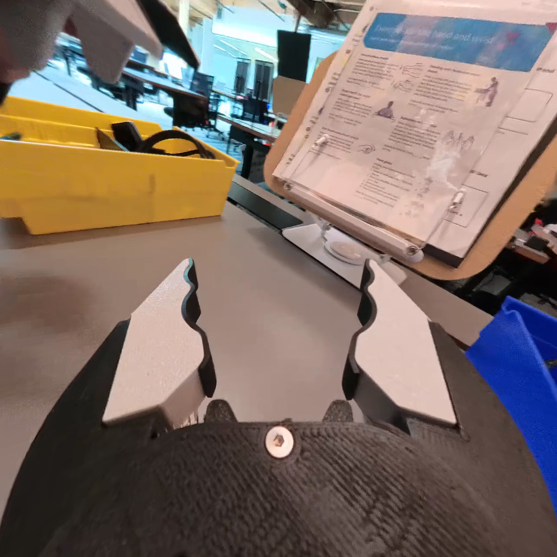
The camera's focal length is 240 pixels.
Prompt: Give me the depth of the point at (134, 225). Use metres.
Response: 0.346 metres

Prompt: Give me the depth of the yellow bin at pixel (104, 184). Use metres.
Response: 0.283 metres

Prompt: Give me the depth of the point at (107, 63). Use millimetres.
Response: 150 millimetres

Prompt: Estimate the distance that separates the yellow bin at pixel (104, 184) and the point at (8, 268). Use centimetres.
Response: 12.7 centimetres

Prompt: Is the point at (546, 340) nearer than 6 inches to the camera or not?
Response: no

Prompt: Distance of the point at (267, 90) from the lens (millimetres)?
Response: 2403 millimetres

